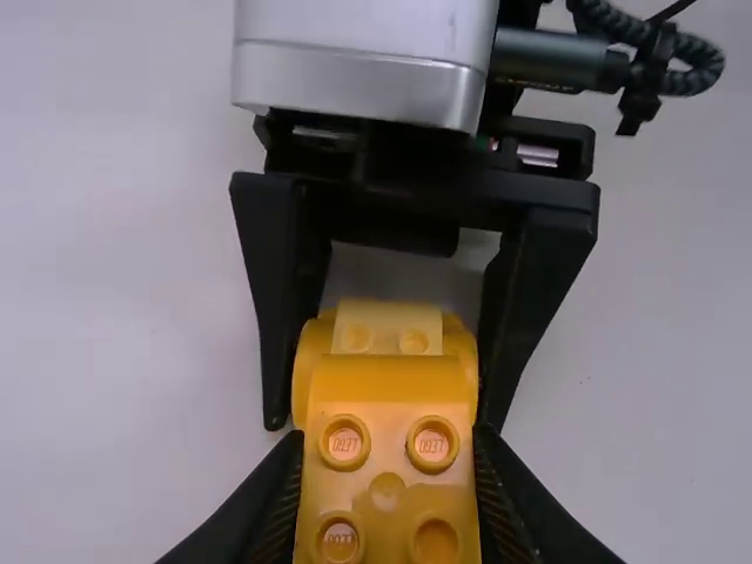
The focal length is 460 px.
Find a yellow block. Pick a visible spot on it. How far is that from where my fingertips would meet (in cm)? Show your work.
Where the fingertips would meet: pixel (388, 452), depth ≈ 9.5 cm
Yellow block: pixel (384, 411), depth ≈ 8.8 cm
Forward = object depth - fingertip depth = 8.8 - 9.5 = -0.7 cm
Right of the fingertips ≈ -0.1 cm
Down from the fingertips ≈ -1.0 cm
Total distance = √(forward² + right² + down²) = √((-0.7)² + (-0.1)² + (-1.0)²) = 1.2 cm
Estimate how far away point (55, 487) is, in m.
0.146
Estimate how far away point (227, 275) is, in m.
0.194
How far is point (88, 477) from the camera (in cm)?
14.8
